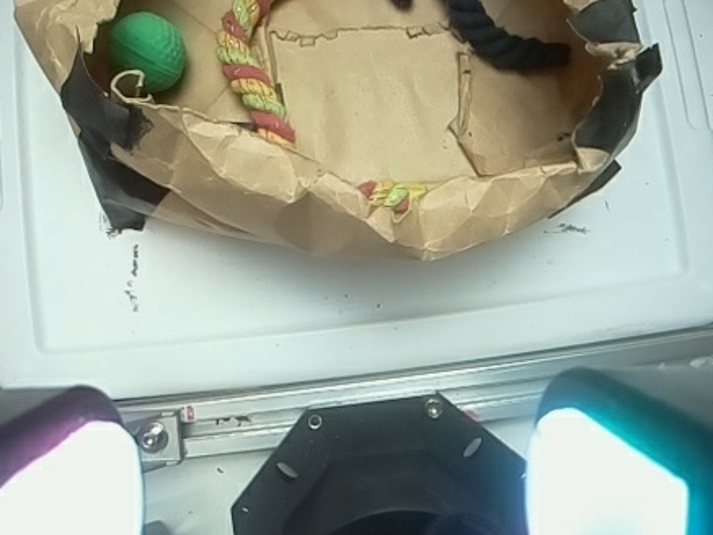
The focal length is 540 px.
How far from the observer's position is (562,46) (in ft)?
0.94

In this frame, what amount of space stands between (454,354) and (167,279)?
15.8 cm

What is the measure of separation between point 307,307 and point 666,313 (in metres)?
0.20

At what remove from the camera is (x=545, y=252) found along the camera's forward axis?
0.971 ft

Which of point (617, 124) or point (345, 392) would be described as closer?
point (617, 124)

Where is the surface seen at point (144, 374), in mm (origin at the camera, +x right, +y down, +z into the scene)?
(-113, 57, 282)

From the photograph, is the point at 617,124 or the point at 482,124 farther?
the point at 482,124

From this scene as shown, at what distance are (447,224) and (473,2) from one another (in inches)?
5.95

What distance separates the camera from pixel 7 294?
27.9cm

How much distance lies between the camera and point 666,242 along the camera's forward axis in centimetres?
30.2

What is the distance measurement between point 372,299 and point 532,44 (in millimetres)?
161

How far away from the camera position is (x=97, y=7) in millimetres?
192

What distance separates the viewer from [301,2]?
29.3cm

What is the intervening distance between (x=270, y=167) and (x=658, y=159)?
0.23 meters

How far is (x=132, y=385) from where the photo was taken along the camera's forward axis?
281mm

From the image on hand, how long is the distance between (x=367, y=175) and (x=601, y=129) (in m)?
0.12

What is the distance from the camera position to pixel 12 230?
27.9 cm

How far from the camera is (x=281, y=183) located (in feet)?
0.62

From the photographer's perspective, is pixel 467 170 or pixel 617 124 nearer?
pixel 617 124

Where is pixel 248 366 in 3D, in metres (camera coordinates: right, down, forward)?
(-0.057, 0.052, 0.285)

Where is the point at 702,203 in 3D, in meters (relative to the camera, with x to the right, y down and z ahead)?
(0.193, -0.035, 0.302)
